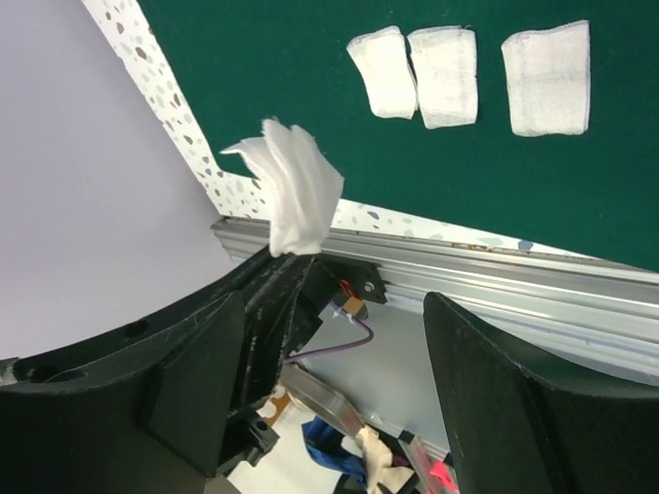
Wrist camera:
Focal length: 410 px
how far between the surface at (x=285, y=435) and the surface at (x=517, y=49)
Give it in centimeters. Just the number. 284.7
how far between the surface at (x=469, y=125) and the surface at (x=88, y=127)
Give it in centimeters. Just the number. 56.5
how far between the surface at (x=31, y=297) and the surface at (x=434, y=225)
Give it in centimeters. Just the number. 57.7
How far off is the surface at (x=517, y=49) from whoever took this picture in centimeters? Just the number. 25.5
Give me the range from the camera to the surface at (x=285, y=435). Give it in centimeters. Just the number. 271.4
